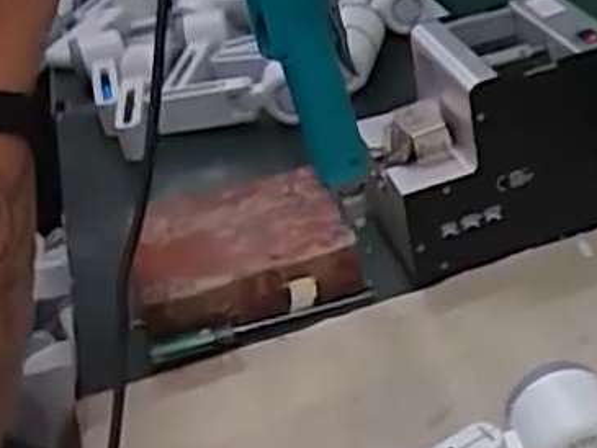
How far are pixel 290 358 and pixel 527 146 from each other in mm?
206

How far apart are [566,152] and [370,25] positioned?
0.38 metres

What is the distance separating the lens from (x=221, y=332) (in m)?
0.66

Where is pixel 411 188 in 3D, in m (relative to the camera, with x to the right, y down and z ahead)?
(0.074, -0.023, 0.635)

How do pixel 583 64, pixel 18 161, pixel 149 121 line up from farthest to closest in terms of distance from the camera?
pixel 149 121, pixel 583 64, pixel 18 161

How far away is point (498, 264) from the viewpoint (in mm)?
672

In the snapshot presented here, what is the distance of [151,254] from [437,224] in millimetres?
191

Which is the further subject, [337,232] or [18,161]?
[337,232]

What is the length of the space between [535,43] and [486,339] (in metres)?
0.21

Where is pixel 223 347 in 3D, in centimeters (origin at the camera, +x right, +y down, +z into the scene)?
(-4.6, 7.9, 65.7)

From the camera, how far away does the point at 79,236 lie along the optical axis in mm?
831

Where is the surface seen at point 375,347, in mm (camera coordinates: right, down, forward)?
(50, 79, 627)

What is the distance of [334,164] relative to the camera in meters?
0.60

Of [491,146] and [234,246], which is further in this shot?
[234,246]

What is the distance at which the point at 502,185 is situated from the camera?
64.2cm

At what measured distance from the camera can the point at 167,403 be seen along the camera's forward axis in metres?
0.62

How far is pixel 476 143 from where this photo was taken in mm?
632

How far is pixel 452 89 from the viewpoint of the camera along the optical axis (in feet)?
2.23

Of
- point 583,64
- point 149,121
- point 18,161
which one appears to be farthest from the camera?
point 149,121

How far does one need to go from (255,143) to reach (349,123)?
32.3 cm

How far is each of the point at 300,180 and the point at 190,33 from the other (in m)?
0.32

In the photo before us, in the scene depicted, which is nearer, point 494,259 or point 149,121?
point 494,259

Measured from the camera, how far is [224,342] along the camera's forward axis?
2.170 feet
